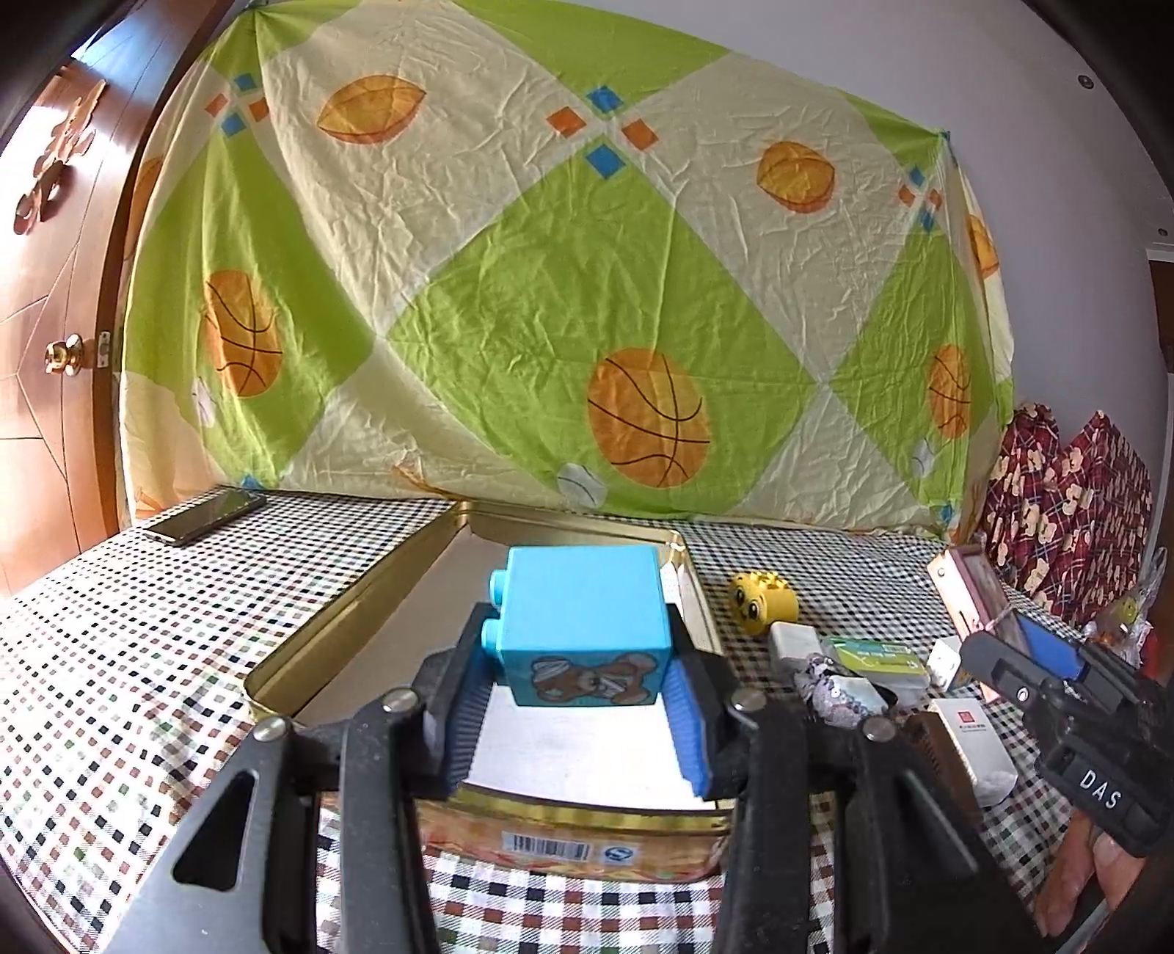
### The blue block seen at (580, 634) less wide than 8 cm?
Yes.

